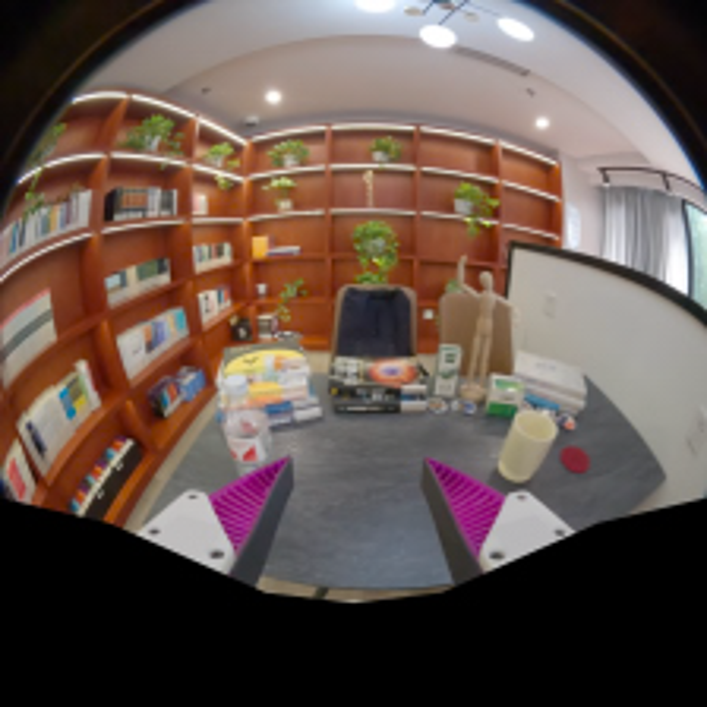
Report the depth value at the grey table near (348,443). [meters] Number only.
0.540
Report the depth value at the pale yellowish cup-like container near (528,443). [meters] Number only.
0.371
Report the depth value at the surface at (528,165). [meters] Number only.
1.945
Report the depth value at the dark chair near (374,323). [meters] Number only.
1.257
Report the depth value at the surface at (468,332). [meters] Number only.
1.205
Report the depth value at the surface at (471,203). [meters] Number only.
2.057
